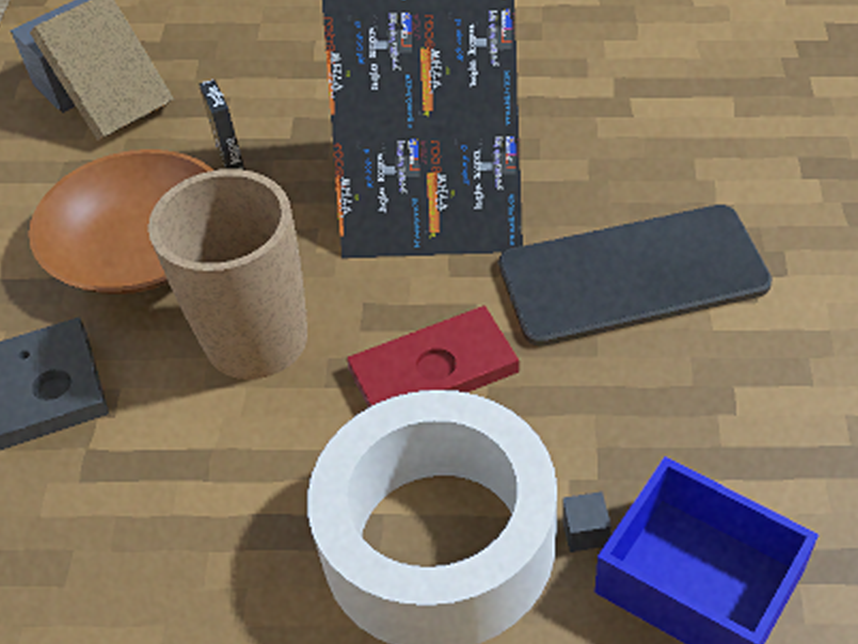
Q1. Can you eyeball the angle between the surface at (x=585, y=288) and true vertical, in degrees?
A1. 90

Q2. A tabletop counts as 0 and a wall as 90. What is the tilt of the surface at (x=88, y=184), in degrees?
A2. 52

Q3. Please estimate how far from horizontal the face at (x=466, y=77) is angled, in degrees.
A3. 53

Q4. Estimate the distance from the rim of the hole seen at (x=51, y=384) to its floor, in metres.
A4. 0.007

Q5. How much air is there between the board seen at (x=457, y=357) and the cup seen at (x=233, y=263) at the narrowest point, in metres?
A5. 0.027

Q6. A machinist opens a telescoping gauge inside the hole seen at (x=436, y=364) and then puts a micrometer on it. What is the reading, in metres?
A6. 0.021

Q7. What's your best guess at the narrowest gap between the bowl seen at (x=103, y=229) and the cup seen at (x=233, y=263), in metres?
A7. 0.016

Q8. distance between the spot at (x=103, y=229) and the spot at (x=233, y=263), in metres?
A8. 0.177

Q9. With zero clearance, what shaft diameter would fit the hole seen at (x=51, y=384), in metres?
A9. 0.020

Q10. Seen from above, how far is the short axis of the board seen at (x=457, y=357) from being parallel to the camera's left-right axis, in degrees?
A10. 72

